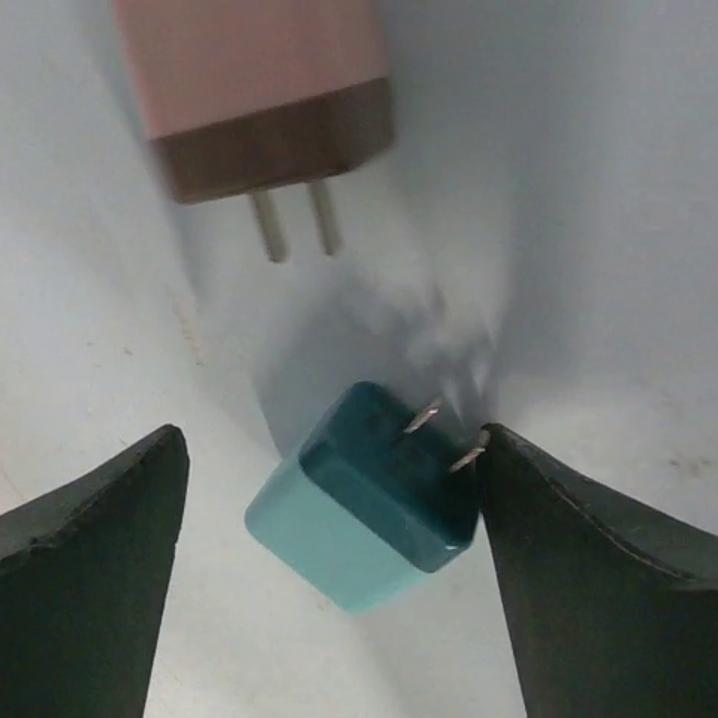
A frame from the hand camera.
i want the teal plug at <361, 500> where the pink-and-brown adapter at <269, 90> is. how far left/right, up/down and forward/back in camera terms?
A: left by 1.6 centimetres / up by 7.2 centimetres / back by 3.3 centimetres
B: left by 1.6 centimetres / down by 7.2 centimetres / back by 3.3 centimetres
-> A
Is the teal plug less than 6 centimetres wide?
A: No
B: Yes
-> B
